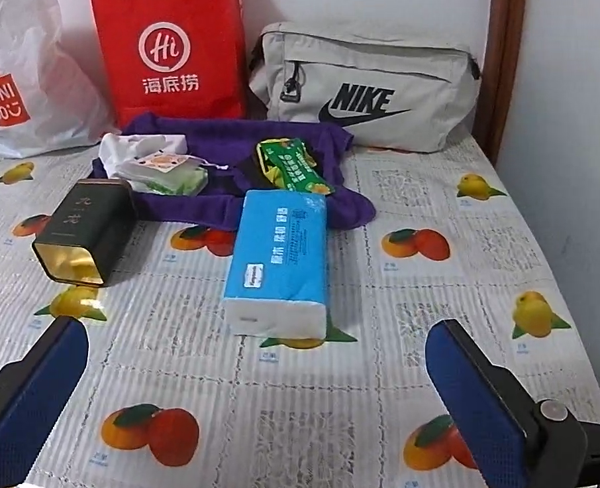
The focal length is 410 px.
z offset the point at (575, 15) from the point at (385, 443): 15.5 cm
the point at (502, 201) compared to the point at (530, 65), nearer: the point at (502, 201)
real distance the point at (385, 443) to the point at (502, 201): 39.3 cm
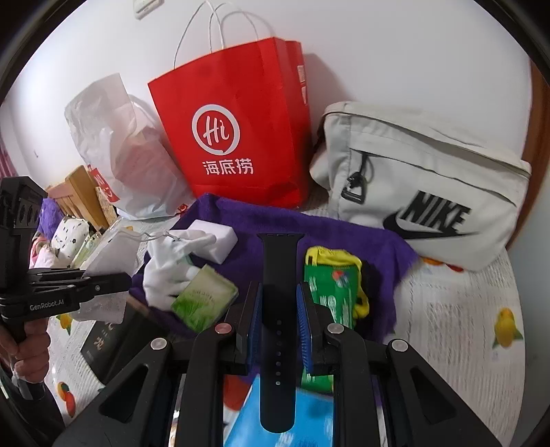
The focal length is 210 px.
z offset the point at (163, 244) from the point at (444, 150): 7.3 cm
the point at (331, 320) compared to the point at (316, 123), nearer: the point at (331, 320)
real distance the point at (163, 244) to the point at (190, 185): 17.8 cm
